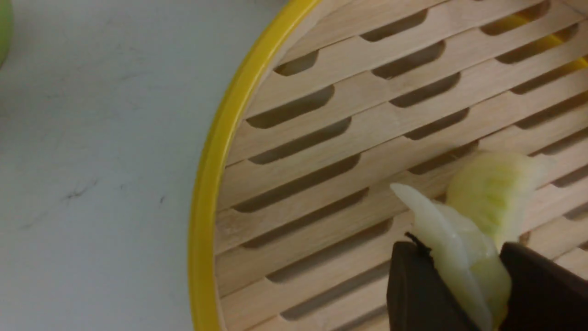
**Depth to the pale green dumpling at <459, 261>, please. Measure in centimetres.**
10.6cm

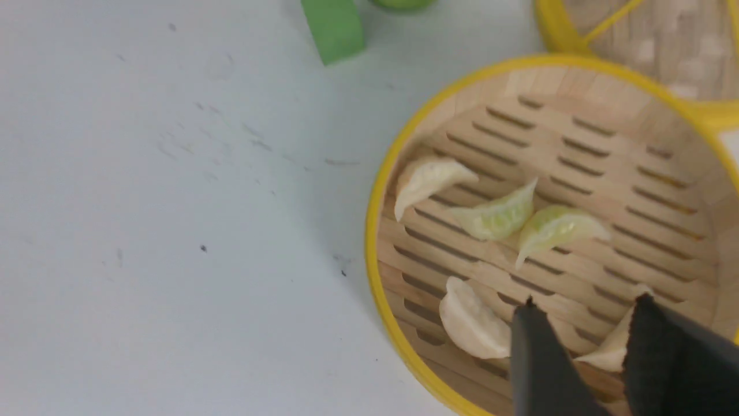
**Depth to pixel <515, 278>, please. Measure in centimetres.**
33.1cm

